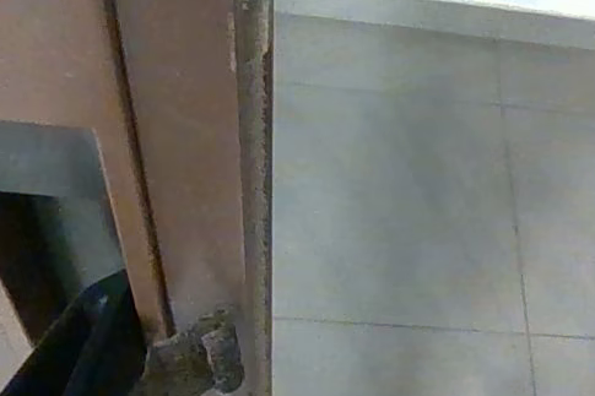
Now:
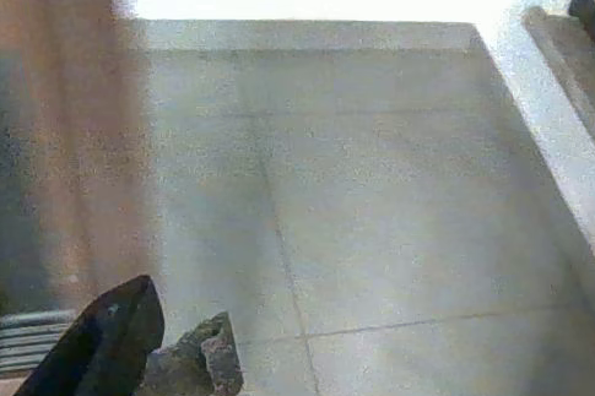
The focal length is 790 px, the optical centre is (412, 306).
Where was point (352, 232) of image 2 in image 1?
[590, 238]
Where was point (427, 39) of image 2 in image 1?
out of view
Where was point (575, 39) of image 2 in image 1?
out of view
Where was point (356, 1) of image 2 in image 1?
out of view
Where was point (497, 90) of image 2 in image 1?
out of view
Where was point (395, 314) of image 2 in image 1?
out of view
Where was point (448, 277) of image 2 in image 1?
out of view
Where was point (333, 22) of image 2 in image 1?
out of view
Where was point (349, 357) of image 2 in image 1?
[570, 363]
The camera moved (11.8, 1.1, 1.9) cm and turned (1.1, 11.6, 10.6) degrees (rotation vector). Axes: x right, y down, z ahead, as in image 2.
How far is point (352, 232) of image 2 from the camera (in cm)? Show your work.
Same point in image 1: (590, 238)
Lens distortion: small
With the camera's turn undone = (590, 238) rotated by (-1.1, -11.6, -10.6) degrees = (414, 238)
Parallax in x = 414 - 352 = 62 px
Pixels from centre = 414 - 412 = 2 px
Depth = (focal length * move right - pixels from centre * move ahead) / parallax = (790 * 11.8 - 2 * 1.9) / 62 = (9322 - 3.8) / 62 = 9318.2 / 62 = 150.3 cm
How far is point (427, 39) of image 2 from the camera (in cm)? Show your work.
Same point in image 1: out of view, so can't triangulate
Depth by eye ≈ 183.6 cm
